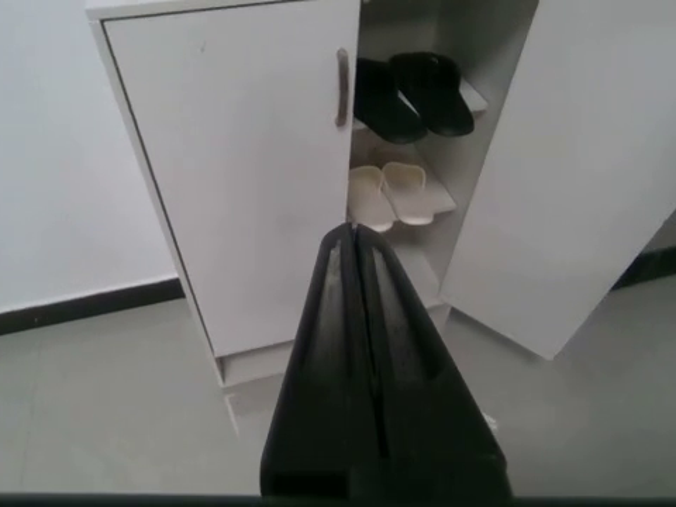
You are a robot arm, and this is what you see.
The spot at pixel (469, 59) sits 85.0 cm from the camera.
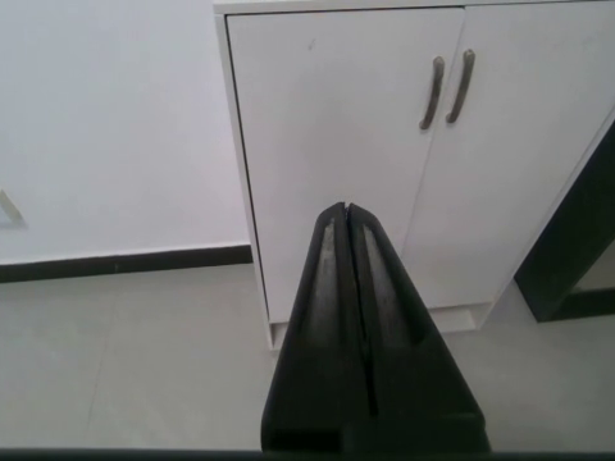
The spot at pixel (561, 263) sits 108.0 cm from the camera.
